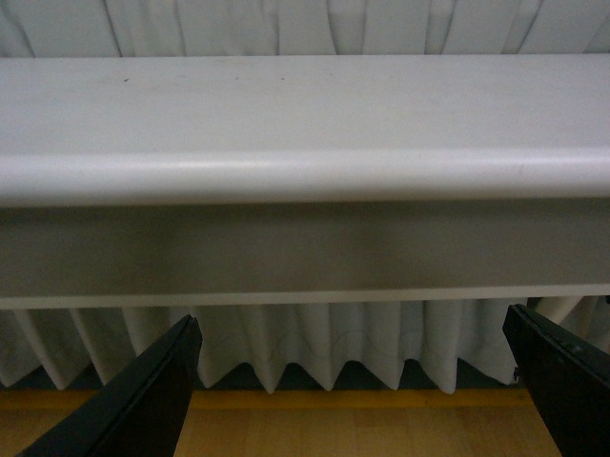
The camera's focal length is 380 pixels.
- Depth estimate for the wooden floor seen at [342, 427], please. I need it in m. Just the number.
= 0.806
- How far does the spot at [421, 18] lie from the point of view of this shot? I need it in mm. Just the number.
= 476
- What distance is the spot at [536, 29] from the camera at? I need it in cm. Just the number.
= 48.7
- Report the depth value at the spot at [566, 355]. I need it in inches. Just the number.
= 3.1
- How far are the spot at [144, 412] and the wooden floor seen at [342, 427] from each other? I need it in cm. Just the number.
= 83.4
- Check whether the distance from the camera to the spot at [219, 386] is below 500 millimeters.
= nope
